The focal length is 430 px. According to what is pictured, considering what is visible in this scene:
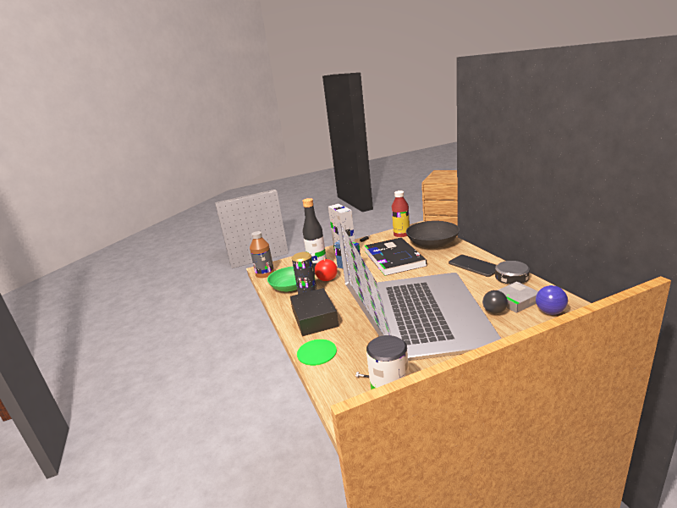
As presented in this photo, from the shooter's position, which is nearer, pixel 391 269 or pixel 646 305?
pixel 646 305

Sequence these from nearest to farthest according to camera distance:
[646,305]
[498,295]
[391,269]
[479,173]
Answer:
[646,305] → [498,295] → [391,269] → [479,173]

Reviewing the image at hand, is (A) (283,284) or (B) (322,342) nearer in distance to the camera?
(B) (322,342)

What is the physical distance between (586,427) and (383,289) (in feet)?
1.789

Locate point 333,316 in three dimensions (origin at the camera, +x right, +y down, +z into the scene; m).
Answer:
(-0.011, 0.150, 1.022)

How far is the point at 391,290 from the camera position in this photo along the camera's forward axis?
1.141 m

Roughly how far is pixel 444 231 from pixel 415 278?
0.333m

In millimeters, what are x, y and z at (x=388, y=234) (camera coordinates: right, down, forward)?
(180, -72, 1543)

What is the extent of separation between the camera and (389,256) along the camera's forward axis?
1.311 m

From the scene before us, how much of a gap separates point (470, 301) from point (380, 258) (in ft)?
1.121

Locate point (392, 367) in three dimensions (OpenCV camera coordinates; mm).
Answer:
(94, 197, 743)

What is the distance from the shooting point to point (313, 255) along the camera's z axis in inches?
50.65

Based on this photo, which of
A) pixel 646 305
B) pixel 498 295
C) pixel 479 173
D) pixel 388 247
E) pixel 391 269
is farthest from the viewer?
pixel 479 173

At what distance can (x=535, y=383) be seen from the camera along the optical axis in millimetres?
774

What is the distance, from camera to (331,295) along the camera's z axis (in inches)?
46.52

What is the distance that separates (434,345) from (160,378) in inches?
65.09

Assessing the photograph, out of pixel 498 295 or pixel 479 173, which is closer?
pixel 498 295

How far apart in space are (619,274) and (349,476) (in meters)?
0.877

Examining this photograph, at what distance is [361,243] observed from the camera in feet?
4.901

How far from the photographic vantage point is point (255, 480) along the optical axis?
150.2 centimetres

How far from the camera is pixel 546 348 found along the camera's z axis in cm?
75.0

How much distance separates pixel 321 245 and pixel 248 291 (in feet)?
5.415

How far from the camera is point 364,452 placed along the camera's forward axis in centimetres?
66.5
